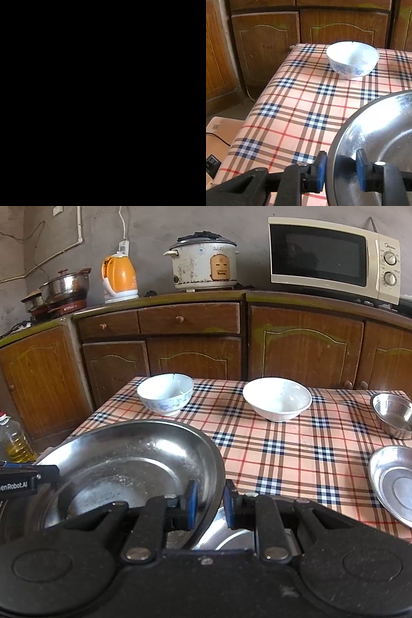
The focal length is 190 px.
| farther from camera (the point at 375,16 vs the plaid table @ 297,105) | The point at 375,16 |
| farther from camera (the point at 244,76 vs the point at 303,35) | The point at 244,76 |
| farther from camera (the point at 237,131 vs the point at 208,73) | The point at 208,73 |
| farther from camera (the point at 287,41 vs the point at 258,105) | The point at 287,41 |
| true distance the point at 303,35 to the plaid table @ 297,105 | 524 mm |
